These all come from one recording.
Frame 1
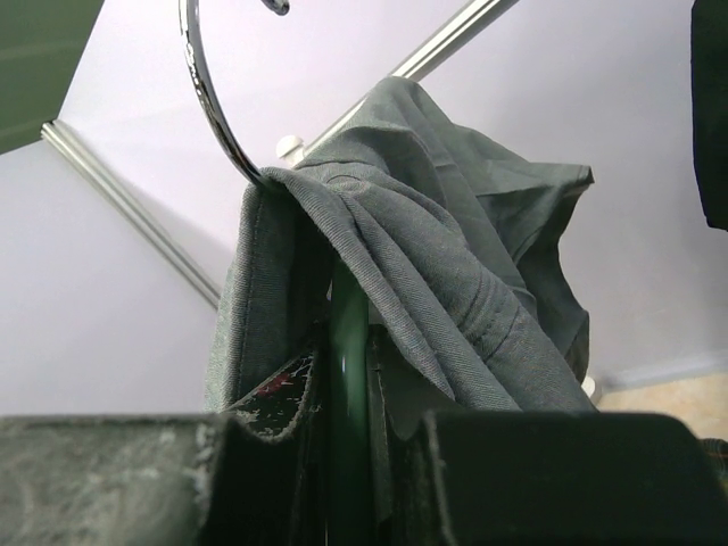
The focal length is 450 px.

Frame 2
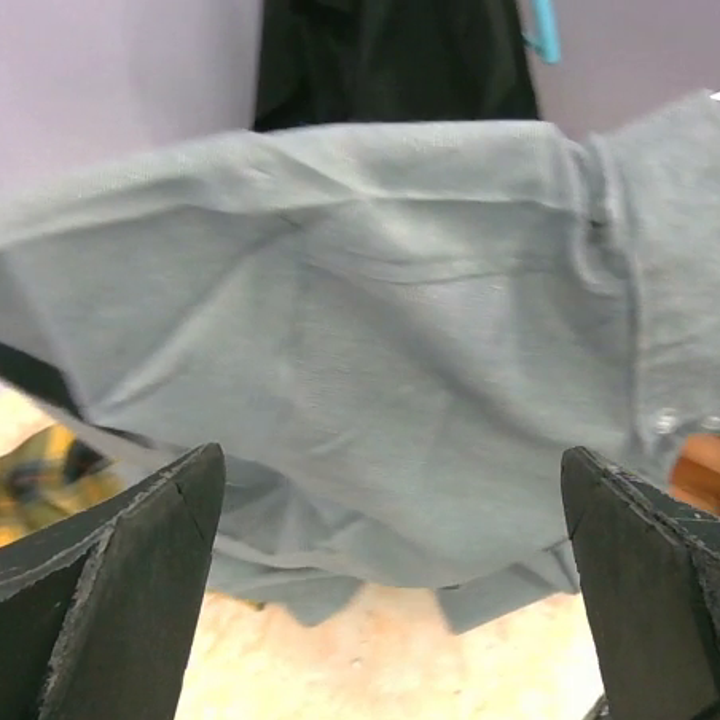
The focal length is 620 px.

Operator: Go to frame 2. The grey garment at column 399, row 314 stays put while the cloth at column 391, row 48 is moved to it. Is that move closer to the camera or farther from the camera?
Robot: closer
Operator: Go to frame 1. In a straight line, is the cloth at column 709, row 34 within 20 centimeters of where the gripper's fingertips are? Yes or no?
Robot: no
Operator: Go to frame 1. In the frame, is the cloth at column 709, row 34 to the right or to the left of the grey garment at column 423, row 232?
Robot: right
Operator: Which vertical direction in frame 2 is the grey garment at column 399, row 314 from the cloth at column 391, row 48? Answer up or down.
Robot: down
